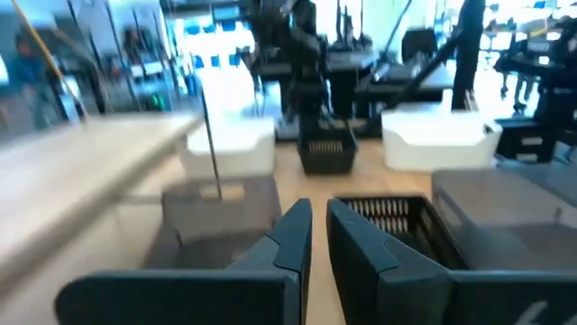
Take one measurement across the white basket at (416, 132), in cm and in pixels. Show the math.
Real span ~ 19.7 cm
Edges: (383, 141), (498, 141)
Span in pixels = 498 - 383 = 115 px
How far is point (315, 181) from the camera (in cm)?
53.1
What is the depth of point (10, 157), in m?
0.32
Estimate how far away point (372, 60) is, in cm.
116.2
